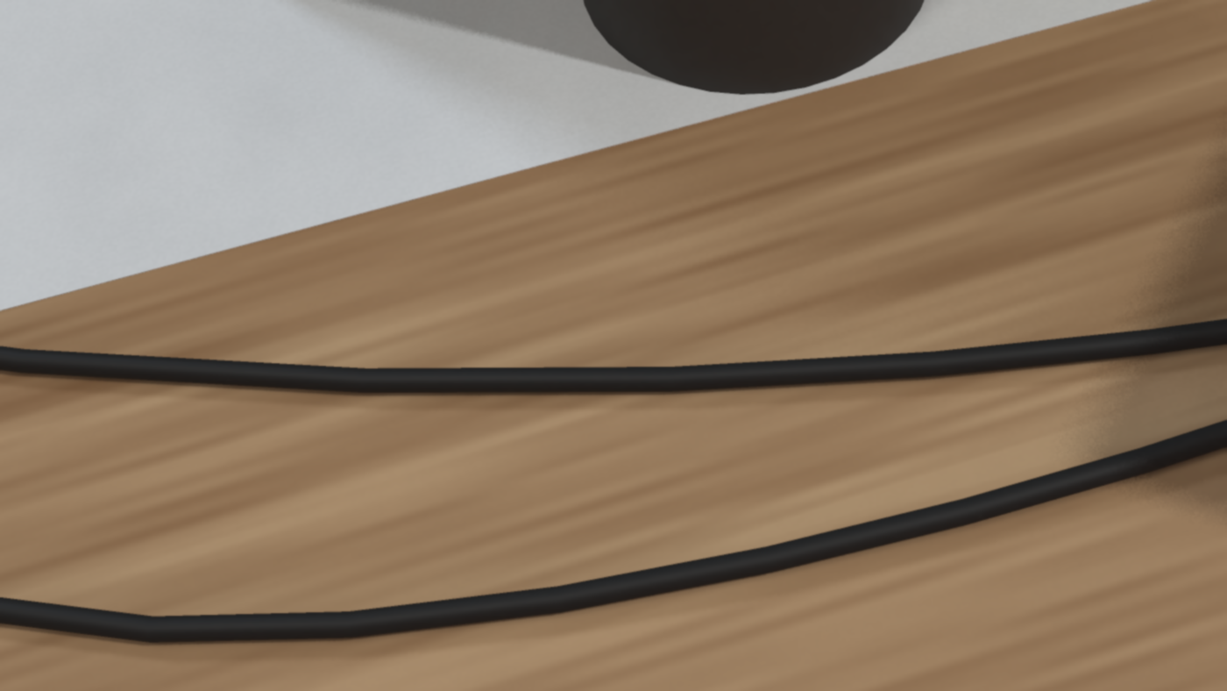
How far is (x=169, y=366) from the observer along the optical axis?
29.9 centimetres

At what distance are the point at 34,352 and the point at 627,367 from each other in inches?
3.54

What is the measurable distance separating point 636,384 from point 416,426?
1.29 inches

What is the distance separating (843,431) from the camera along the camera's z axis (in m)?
0.29

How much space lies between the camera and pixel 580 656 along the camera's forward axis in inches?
10.60

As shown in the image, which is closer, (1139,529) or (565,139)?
(1139,529)

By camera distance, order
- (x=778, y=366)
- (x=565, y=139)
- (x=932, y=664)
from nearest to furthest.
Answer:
1. (x=932, y=664)
2. (x=778, y=366)
3. (x=565, y=139)

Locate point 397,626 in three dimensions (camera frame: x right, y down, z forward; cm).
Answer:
(-2.9, 3.8, 27.1)

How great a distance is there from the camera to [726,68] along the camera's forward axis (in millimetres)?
321

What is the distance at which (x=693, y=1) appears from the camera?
0.31 metres

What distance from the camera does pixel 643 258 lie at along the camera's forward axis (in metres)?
0.31

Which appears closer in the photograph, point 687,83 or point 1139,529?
point 1139,529

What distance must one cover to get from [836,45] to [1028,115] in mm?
32

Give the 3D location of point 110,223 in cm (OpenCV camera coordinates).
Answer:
(-8.0, -2.0, 32.2)

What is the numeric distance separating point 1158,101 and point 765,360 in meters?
0.08

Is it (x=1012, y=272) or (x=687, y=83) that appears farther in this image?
(x=687, y=83)

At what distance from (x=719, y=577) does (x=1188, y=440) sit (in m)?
0.07

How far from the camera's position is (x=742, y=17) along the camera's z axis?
1.022 ft

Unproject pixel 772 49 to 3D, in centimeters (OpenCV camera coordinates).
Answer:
(2.5, -4.7, 31.7)

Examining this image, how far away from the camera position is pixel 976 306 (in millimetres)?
297

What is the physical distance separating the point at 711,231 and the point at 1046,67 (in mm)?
62

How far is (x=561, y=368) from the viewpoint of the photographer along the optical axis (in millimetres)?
293

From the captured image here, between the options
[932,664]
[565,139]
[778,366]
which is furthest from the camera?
[565,139]
